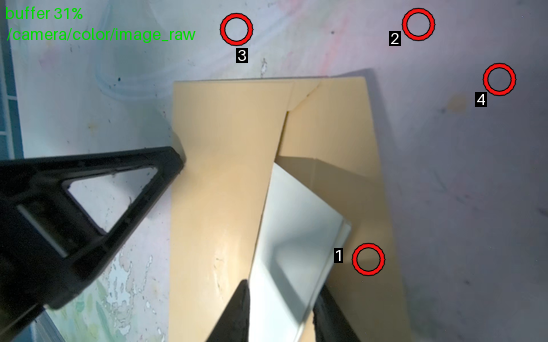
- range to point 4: 6 cm
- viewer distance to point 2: 7 cm
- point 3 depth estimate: 11 cm
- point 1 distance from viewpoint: 9 cm
